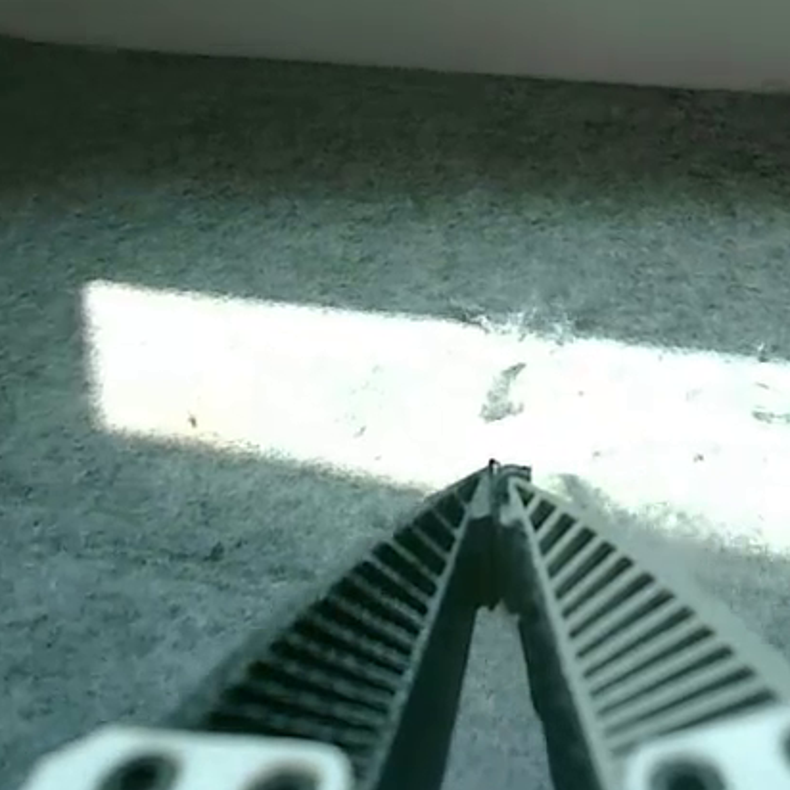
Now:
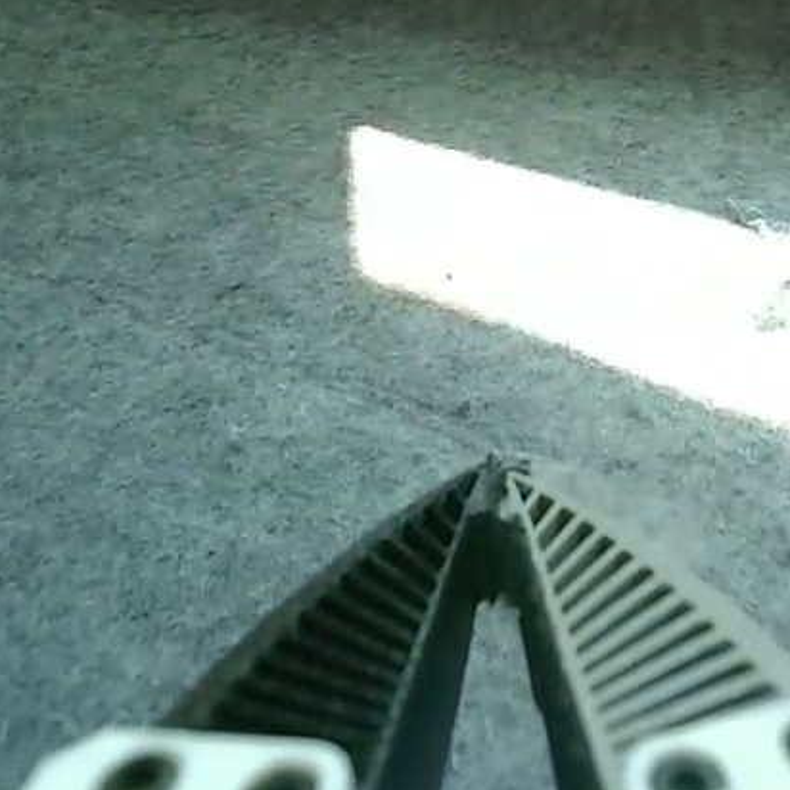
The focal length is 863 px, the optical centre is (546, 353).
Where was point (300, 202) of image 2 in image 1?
[33, 370]
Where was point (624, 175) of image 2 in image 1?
[356, 290]
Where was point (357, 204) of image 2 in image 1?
[94, 362]
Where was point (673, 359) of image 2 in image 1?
[415, 461]
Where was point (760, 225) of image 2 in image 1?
[482, 320]
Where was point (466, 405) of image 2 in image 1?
[219, 547]
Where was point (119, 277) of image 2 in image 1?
out of view
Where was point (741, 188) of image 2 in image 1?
[464, 286]
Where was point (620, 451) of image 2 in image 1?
hidden
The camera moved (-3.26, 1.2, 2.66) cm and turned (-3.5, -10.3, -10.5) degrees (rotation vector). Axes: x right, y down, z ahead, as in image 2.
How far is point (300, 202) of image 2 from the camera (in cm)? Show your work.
In image 1: (33, 370)
Lens distortion: small
Corrected for the turn = (33, 370) rotated by (3.5, 10.3, 10.5) degrees = (232, 245)
Shift in x = 232 - 300 = -68 px
Pixels from centre = 232 - 546 = -314 px
Depth = (focal length * move right - pixels from centre * move ahead) / shift = (863 * (-3.26) - (-314) * 2.66) / (-68) = (-2813.38 - (-835.24)) / (-68) = -1978.14 / (-68) = 29.1 cm
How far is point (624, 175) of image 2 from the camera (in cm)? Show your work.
In image 1: (356, 290)
Lens distortion: small
Corrected for the turn = (356, 290) rotated by (3.5, 10.3, 10.5) degrees = (532, 220)
Shift in x = 532 - 624 = -92 px
Pixels from centre = 532 - 546 = -14 px
Depth = (focal length * move right - pixels from centre * move ahead) / shift = (863 * (-3.26) - (-14) * 2.66) / (-92) = (-2813.38 - (-37.24)) / (-92) = -2776.14 / (-92) = 30.2 cm
